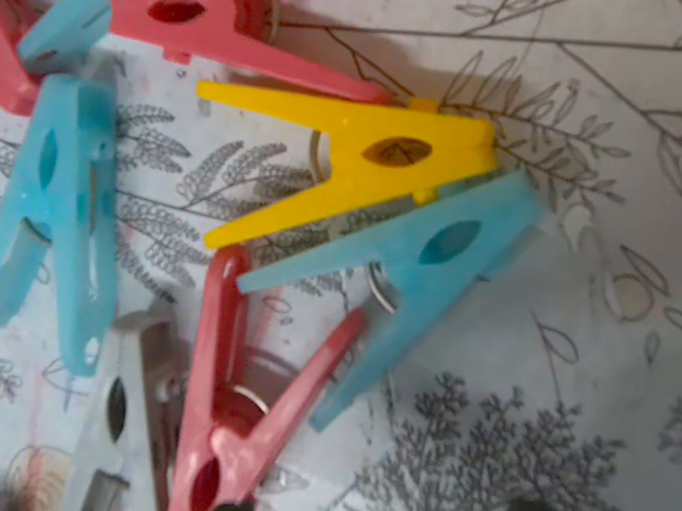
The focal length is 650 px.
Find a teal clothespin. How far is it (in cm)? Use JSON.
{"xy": [61, 189], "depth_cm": 13.0}
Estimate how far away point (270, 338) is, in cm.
13.2
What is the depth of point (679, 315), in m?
0.111
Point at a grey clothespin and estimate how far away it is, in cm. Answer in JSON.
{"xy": [132, 419], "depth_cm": 12.6}
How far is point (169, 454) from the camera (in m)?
0.132
